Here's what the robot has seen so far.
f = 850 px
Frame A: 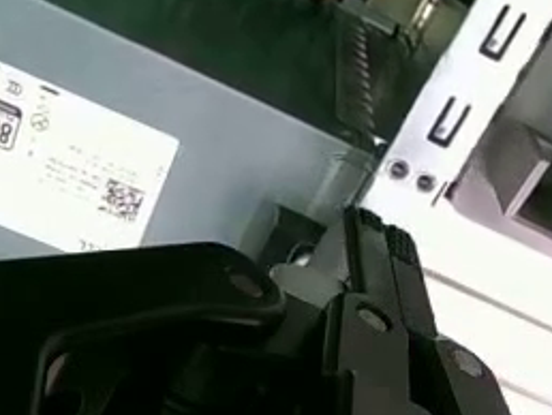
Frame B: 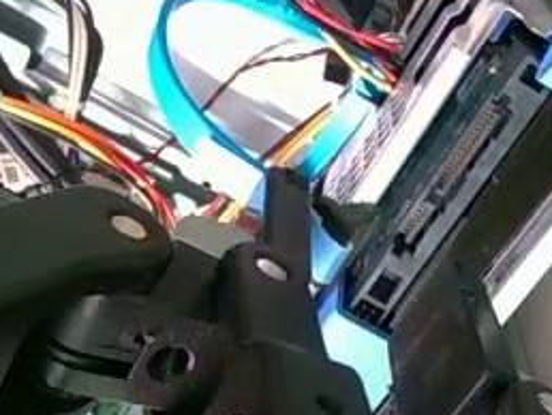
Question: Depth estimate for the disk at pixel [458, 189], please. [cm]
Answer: 18.0

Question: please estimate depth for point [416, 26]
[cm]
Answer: 25.3

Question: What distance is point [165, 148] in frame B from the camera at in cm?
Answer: 34.6

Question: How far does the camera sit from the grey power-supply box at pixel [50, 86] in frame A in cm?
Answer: 21.0

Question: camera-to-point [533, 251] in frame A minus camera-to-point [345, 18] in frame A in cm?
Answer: 6.1

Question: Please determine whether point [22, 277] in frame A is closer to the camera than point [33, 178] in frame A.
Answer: Yes

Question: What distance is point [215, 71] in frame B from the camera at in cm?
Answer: 33.4

